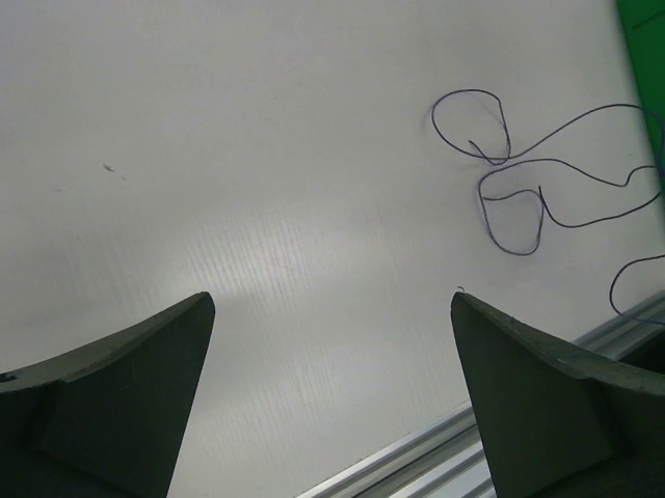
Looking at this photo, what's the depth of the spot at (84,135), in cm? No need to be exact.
Maybe 27cm.
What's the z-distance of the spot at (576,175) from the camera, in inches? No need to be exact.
Its depth is about 18in.
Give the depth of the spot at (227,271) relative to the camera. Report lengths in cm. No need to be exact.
It's roughly 30cm from the lens.
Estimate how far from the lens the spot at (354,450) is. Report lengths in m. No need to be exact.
0.33m or so.
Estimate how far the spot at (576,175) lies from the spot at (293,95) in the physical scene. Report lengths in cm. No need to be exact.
About 33cm apart.
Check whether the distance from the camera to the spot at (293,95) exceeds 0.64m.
Nope
